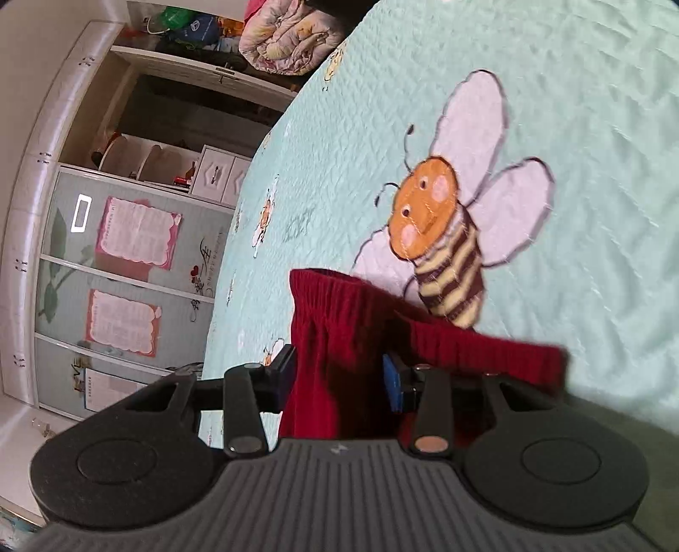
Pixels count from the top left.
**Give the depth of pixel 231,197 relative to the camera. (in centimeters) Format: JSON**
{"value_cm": 226}

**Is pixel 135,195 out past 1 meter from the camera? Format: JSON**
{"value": true}

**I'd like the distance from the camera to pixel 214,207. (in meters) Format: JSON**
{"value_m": 2.22}

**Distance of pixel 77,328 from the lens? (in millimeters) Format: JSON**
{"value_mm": 1882}

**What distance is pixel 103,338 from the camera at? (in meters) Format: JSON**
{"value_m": 2.00}

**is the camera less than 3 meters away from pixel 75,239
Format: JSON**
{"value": true}

